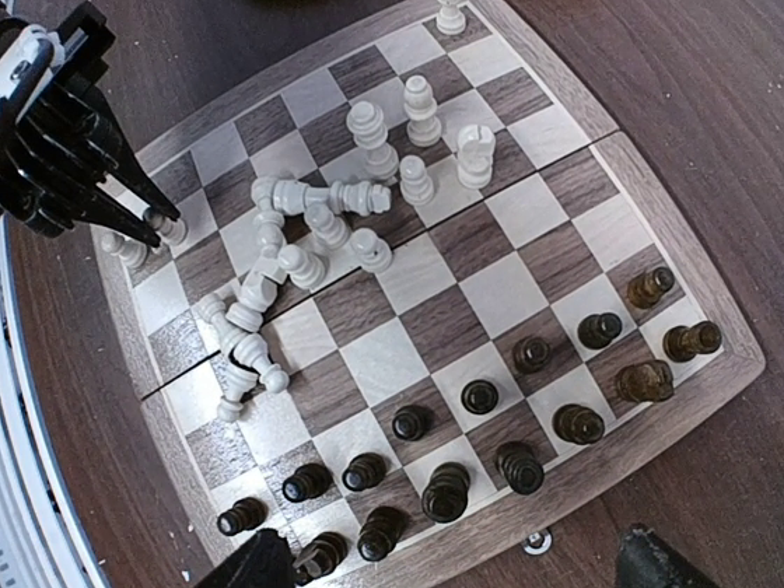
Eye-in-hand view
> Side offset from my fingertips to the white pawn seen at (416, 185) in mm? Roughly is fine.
Left by 14 mm
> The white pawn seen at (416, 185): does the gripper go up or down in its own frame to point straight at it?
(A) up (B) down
A
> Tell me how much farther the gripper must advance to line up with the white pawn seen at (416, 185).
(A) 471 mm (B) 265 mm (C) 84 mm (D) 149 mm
D
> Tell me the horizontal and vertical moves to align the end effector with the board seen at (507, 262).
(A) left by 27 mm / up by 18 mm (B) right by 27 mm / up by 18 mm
B
